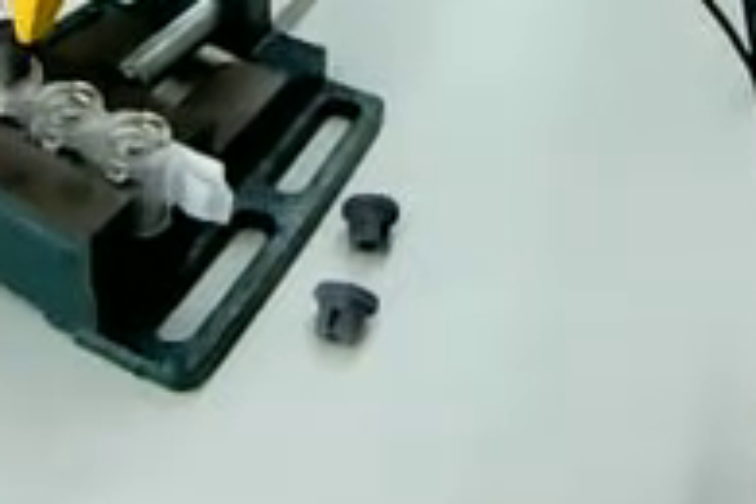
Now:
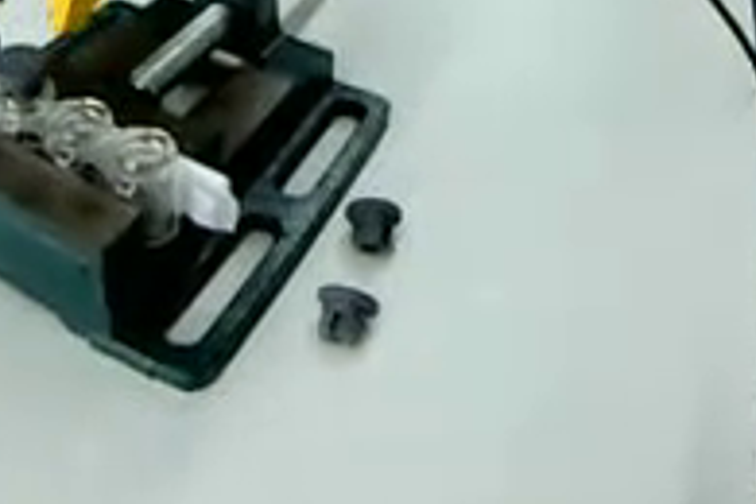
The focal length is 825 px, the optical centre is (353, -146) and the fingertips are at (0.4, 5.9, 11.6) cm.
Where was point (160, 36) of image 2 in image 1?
[149, 29]
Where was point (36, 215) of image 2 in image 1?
[21, 198]
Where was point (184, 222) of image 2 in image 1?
[176, 213]
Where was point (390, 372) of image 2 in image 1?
[388, 369]
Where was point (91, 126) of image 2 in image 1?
[79, 109]
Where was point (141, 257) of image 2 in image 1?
[130, 248]
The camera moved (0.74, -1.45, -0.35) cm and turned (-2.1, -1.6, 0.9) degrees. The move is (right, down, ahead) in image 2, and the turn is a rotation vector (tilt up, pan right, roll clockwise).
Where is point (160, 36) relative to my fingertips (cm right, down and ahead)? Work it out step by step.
Same point in image 1: (149, 29)
Lens distortion: small
With the camera's turn undone = (149, 29) rotated by (2.1, 1.6, -0.9) degrees = (177, 0)
Disparity in y = 0 − 36 = -36 px
Pixels from centre = 0 − (-146) = 146 px
Depth = (focal length × move down − pixels from centre × move ahead) / disparity = (825 × (-1.45) − 146 × (-0.35)) / (-36) = (-1196.25 − (-51.1)) / (-36) = -1145.15 / (-36) = 31.8 cm
Right of the camera ≈ -7.7 cm
Down from the camera ≈ 7.3 cm
Offset = (right, down, depth) − fingertips = (-7.7, 7.3, 31.8) − (0.4, 5.9, 11.6) = (-8.1, 1.4, 20.2) cm
Between the fingers? no
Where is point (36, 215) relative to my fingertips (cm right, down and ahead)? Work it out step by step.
Same point in image 1: (21, 198)
Lens distortion: too large to triangulate
Estimated depth ≈ 19.5 cm
Right of the camera ≈ -8.5 cm
Down from the camera ≈ 9.7 cm
Offset = (right, down, depth) − fingertips = (-8.5, 9.7, 19.5) − (0.4, 5.9, 11.6) = (-8.9, 3.8, 7.9) cm
Between the fingers? no
